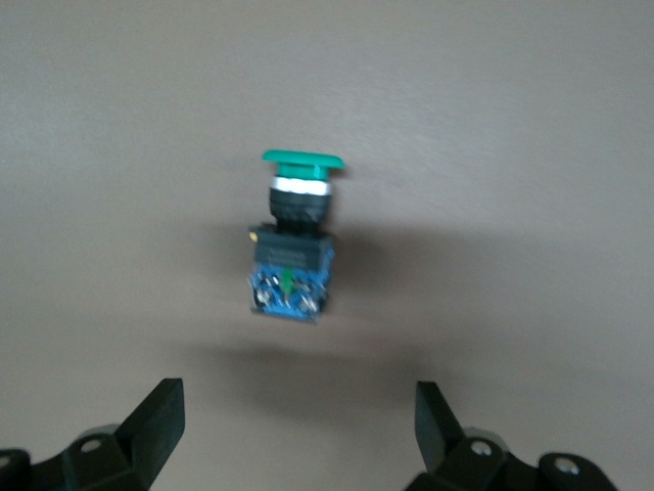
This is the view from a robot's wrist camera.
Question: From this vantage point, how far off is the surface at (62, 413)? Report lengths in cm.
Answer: 24.1 cm

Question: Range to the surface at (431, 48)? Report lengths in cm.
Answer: 18.9 cm

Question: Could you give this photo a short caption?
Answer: A green-topped push button switch lies on a plain pale surface in front of an open robot gripper.

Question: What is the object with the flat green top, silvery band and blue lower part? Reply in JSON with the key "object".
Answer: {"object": "push button switch"}

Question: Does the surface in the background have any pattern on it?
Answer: No, it is a plain greyish surface with no printed pattern, only soft shadows.

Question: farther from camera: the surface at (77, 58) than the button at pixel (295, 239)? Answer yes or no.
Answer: yes

